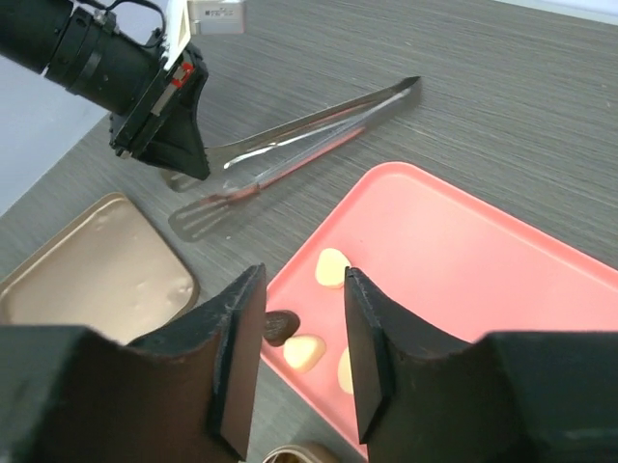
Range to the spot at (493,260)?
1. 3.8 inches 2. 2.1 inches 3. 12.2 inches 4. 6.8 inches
3.
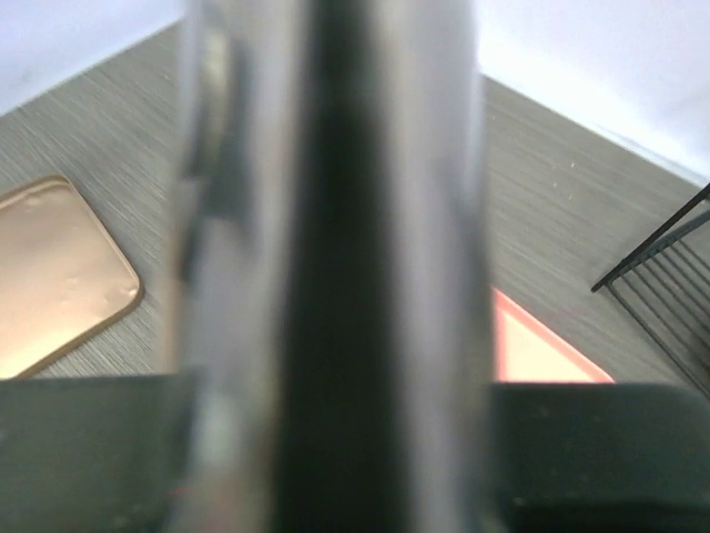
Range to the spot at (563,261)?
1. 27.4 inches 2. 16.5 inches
2.
